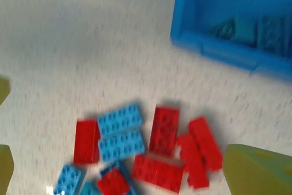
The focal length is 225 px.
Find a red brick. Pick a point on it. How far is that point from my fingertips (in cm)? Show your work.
Where the fingertips would meet: pixel (117, 155), depth ≈ 9.3 cm
Red brick: pixel (85, 141), depth ≈ 32.9 cm
Forward = object depth - fingertip depth = 32.9 - 9.3 = 23.6 cm
Right of the fingertips ≈ -4.3 cm
Down from the fingertips ≈ 6.7 cm
Total distance = √(forward² + right² + down²) = √(23.6² + (-4.3)² + 6.7²) = 24.9 cm
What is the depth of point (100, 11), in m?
0.42
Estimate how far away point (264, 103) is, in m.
0.29
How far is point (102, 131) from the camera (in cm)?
32.7
